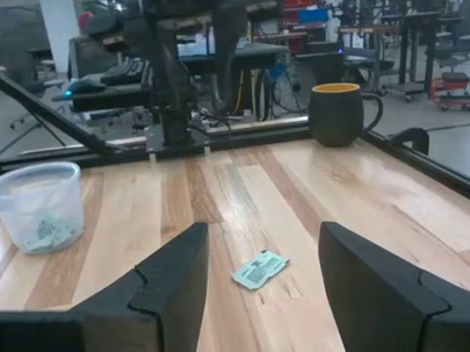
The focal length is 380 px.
1. hmm, the pale mint Truvia packet at pixel (267,263)... left of my hand or right?
right
2. Moving forward 10 cm along where it's aimed, does the hand stay short of the pale mint Truvia packet at pixel (267,263)? (Y/N)
Y
3. The pale mint Truvia packet at pixel (267,263) - up or down from the gripper's centerline in the wrist image?
down
